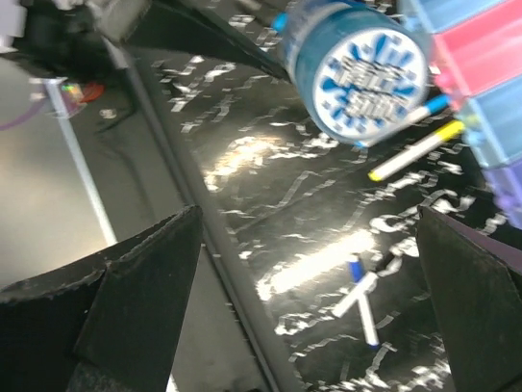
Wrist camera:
How far is the white label near x=370, y=80 to the blue-capped marker near x=438, y=103? Reply in plain English.
Taking depth into account, the white label near x=370, y=80 and the blue-capped marker near x=438, y=103 are 29.5 centimetres apart.
Which lies at the greater depth: the blue-capped marker near x=438, y=103 or the white label near x=370, y=80? Reply in plain English.
Of the blue-capped marker near x=438, y=103 and the white label near x=370, y=80, the more remote from the camera is the blue-capped marker.
What's the minimum gripper opening that fits around the white label near x=370, y=80? Reply in plain English.
The white label near x=370, y=80 measures 5.9 centimetres across.
